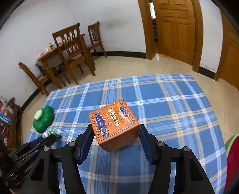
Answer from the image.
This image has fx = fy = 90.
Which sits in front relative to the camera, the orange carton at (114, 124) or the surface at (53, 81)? That would be the orange carton at (114, 124).
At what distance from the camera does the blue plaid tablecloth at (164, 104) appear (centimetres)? Roughly 17.9 centimetres from the viewpoint.
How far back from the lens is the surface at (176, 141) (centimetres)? Roughly 12.3 centimetres from the viewpoint.
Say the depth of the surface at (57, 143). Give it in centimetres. Depth: 16.7 centimetres.
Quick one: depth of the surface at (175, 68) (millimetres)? It's about 1202 millimetres away.
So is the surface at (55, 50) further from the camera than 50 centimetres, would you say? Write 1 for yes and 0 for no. 1
